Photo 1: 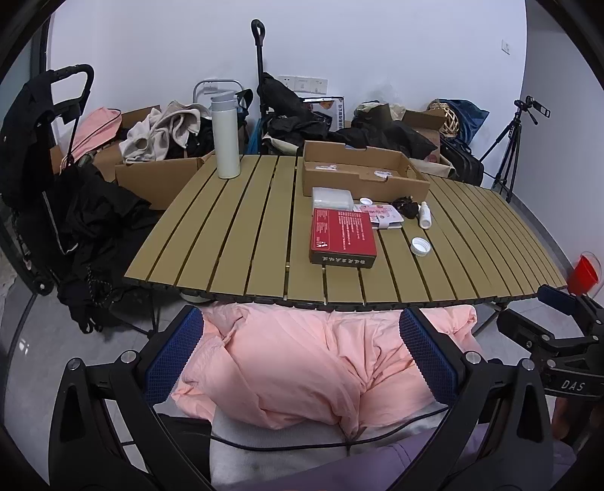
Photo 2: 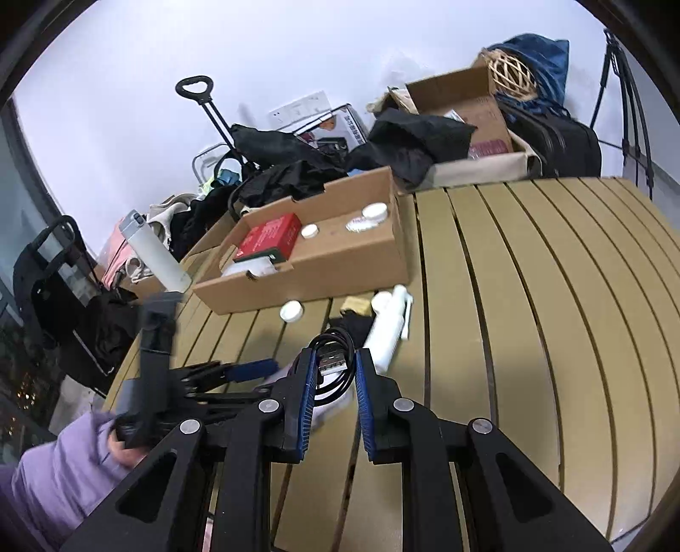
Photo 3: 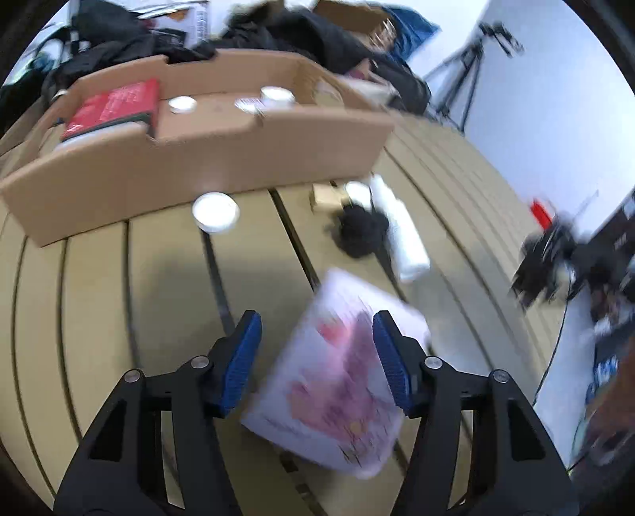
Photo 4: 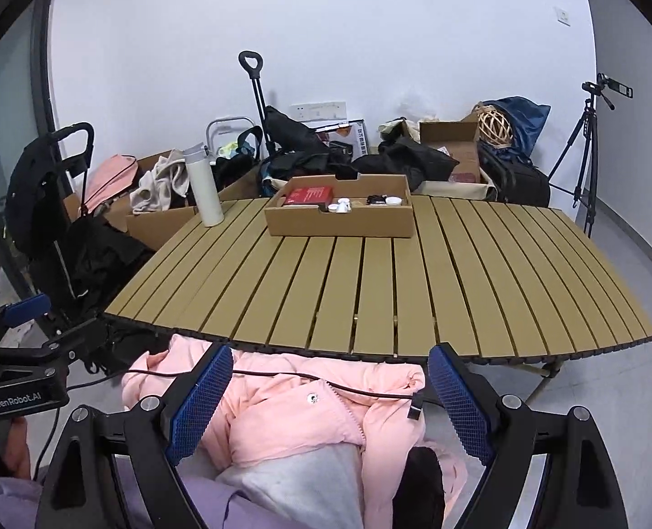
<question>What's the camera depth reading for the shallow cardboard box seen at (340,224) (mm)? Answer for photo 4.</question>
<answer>563</answer>
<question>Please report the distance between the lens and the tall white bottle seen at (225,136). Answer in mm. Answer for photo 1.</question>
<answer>503</answer>
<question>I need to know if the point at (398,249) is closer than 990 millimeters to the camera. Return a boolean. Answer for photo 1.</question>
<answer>true</answer>
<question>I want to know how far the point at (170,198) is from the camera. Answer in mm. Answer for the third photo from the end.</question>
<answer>1181</answer>
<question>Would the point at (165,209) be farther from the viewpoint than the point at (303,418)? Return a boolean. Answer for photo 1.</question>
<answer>true</answer>
